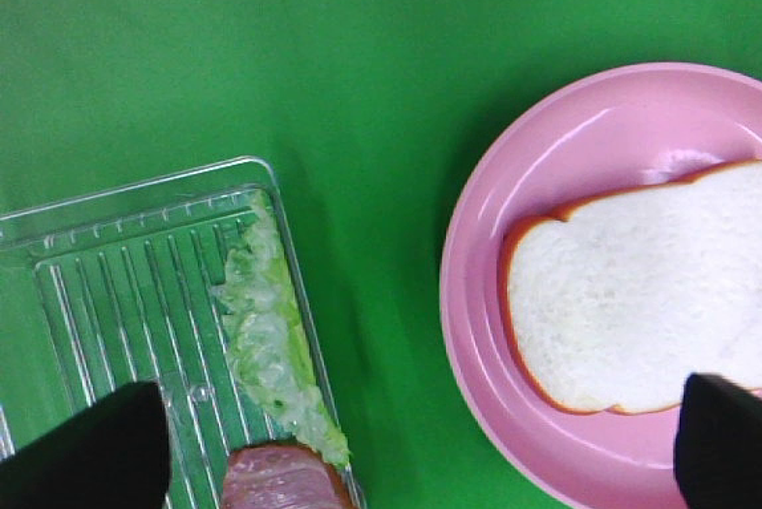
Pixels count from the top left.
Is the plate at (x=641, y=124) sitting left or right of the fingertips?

right

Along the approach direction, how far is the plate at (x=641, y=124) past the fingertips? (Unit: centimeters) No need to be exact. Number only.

21

